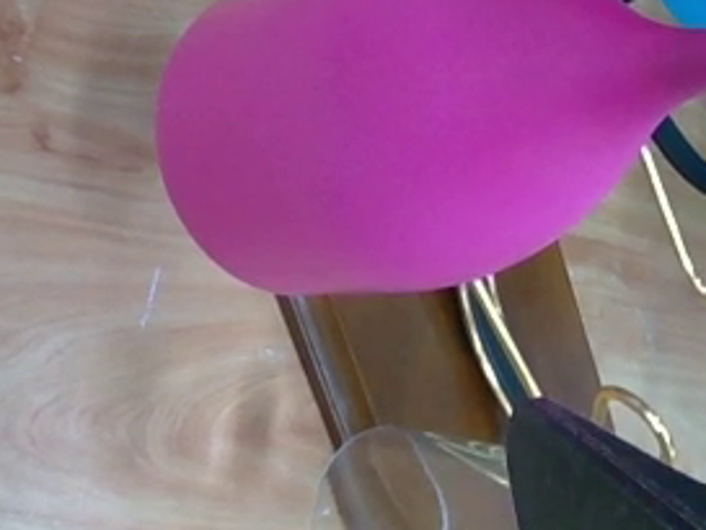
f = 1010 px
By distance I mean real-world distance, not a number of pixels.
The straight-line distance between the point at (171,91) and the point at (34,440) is 14.3 cm.
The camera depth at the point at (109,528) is 33.7 cm.
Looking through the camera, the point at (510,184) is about 19.0 cm away.
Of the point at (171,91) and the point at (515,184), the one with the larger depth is the point at (171,91).
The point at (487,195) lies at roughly 19.1 cm from the camera.
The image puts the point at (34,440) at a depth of 32.1 cm.
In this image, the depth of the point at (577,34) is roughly 18.3 cm.
